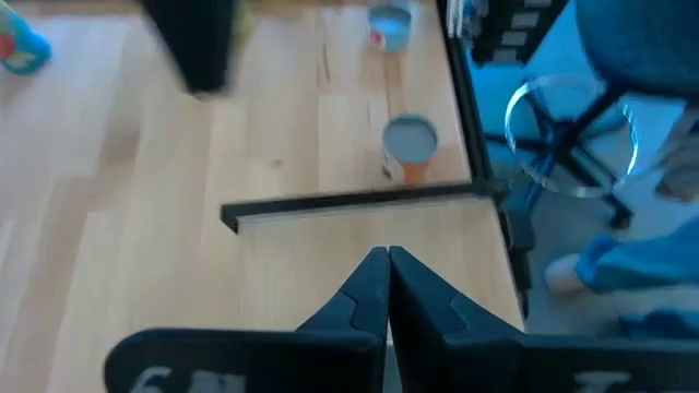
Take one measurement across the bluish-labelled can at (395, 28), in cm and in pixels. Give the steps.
Actual span: about 5.6 cm
Endpoints: (370, 28), (410, 28)
Span in the image = 410 - 370 = 40 px
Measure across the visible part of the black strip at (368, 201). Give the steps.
Actual span: about 19.8 cm
Endpoints: (222, 219), (507, 186)
Span in the image = sqrt((507 - 222)^2 + (219 - 186)^2) = 287 px
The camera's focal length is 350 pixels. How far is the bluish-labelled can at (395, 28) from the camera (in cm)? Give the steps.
Distance from the camera = focal length * actual span / span in the image = 350 * 5.6 / 40 = 49.0 cm
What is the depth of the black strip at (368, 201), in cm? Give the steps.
Distance from the camera = focal length * actual span / span in the image = 350 * 19.8 / 287 = 24.1 cm
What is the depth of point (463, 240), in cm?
26.5
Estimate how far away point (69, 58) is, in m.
0.511
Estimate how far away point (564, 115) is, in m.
1.375
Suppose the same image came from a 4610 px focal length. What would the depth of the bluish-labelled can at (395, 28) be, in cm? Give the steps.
Distance from the camera = focal length * actual span / span in the image = 4610 * 5.6 / 40 = 645.4 cm
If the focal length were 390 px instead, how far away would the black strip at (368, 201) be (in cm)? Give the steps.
Distance from the camera = focal length * actual span / span in the image = 390 * 19.8 / 287 = 26.9 cm
